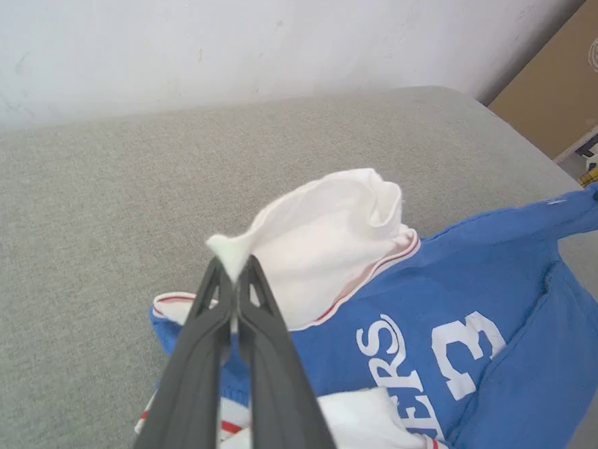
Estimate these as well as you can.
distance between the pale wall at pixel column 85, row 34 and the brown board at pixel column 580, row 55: 45.9 inches
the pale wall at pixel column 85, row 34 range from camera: 13.8 inches
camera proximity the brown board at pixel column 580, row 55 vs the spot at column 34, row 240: the spot at column 34, row 240
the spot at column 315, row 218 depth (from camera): 4.6 inches
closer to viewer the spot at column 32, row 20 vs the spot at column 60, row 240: the spot at column 60, row 240
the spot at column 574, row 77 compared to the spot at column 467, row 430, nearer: the spot at column 467, row 430
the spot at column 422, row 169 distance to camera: 17.0 inches
